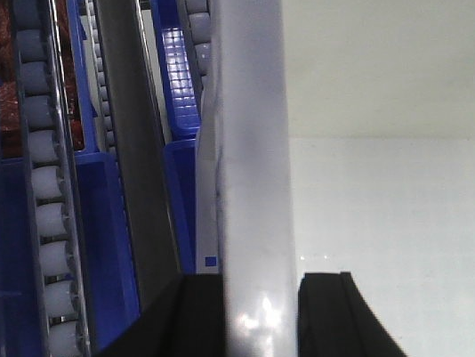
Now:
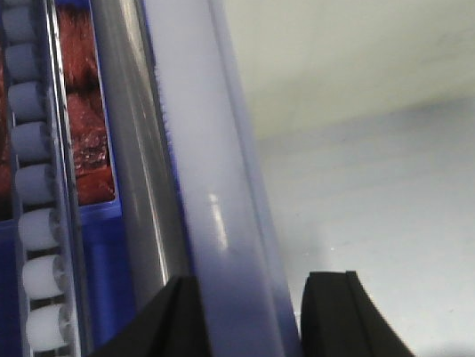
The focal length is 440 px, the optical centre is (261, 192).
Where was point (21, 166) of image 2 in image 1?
[26, 96]
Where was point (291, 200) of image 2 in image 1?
hidden
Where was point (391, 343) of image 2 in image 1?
on the gripper
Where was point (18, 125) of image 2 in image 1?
[23, 64]
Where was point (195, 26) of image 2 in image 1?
out of view
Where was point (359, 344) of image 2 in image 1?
on the gripper
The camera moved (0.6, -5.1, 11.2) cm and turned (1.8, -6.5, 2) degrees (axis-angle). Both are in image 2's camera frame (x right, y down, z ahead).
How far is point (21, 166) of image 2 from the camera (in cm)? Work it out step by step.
Same point in image 1: (26, 96)
Lens distortion: small
Corrected for the turn = (26, 96) rotated by (-1.8, 6.5, -2) degrees = (85, 122)
Parallax in x = 85 - 21 = 64 px
Pixels from centre = 85 - 261 = -176 px
Depth = (focal length * move right - pixels from centre * move ahead) / parallax = (440 * 0.6 - (-176) * 11.2) / 64 = (264 - (-1971.2)) / 64 = 2235.2 / 64 = 34.9 cm
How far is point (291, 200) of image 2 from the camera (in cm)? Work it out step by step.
Same point in image 1: hidden, so can't triangulate
Estimated depth ~ 30.5 cm
